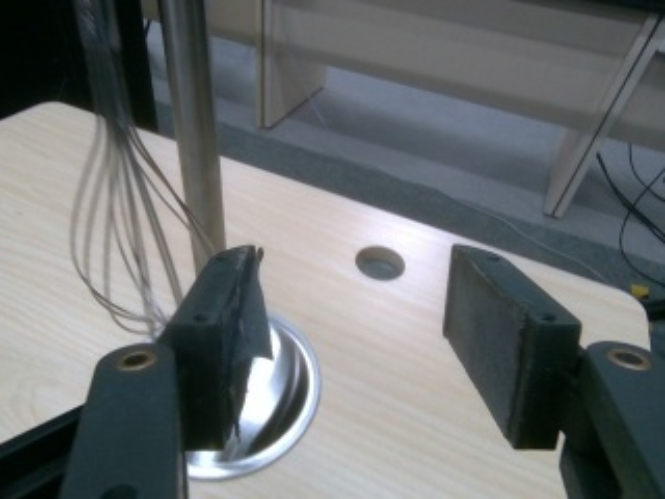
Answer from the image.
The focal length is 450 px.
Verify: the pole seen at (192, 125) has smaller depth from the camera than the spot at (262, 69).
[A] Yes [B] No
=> A
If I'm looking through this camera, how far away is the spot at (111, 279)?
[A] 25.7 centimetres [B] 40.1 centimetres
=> B
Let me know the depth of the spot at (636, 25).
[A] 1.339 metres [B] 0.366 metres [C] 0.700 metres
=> A
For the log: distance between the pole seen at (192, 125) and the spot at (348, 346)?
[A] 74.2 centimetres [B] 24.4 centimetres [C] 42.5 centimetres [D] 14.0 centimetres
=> B
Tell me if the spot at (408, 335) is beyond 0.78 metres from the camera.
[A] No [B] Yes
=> A
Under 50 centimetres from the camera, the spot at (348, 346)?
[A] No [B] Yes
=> B
